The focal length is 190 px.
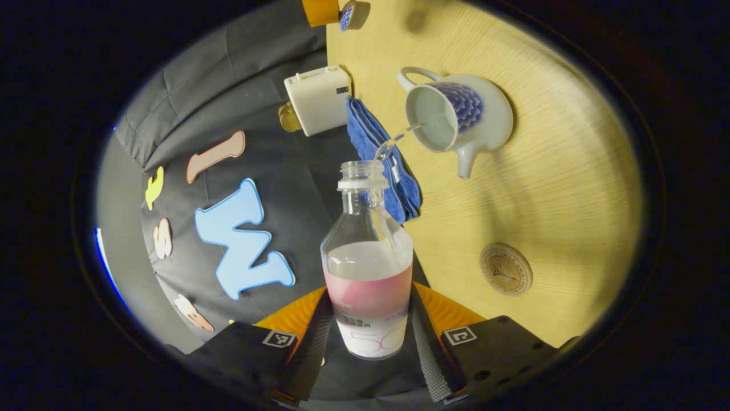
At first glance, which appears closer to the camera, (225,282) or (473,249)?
(473,249)

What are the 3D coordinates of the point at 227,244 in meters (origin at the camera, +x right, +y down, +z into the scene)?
(-0.457, 0.139, 0.465)

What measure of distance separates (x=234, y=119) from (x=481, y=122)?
64.8 cm

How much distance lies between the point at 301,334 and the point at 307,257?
1.464 ft

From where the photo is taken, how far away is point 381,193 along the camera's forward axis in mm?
106

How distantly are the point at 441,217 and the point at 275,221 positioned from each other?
0.45m

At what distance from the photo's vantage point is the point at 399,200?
0.38m

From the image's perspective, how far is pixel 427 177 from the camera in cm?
30.9

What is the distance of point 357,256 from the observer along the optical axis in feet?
0.31

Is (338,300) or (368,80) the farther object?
(368,80)

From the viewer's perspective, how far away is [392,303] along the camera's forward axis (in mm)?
95

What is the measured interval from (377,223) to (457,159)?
0.587 ft

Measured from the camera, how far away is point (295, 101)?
358 millimetres

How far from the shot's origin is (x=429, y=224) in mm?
377

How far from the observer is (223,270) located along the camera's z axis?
0.45 meters

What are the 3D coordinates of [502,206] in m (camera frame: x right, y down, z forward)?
(0.159, -0.001, 0.169)

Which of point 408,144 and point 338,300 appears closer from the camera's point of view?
point 338,300

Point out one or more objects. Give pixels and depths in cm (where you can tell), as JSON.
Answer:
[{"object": "white toaster", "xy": [316, 99], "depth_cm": 38.1}, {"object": "folded blue towel", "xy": [366, 131], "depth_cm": 39.4}, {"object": "round coaster", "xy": [505, 269], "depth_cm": 18.6}, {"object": "wooden table", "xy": [559, 188]}, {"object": "tilted water bottle", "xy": [368, 268]}]
